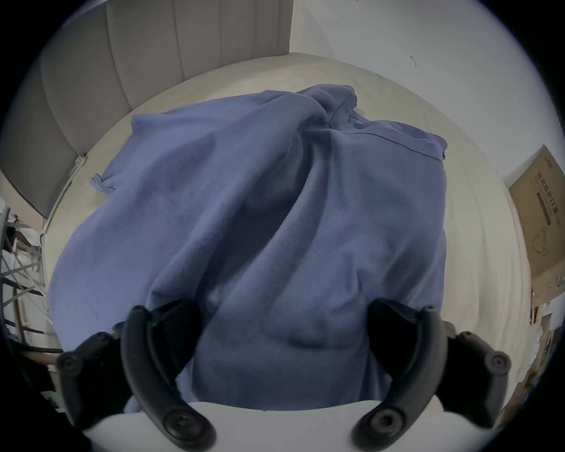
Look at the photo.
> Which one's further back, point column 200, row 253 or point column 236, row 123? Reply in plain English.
I'd go with point column 236, row 123.
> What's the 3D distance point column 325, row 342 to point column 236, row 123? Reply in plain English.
Roughly 15.3 centimeters in a straight line.
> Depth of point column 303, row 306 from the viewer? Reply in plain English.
Estimated at 7.8 centimeters.
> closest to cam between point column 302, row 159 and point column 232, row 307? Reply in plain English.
That's point column 232, row 307.
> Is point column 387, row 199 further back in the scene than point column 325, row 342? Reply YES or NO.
YES.
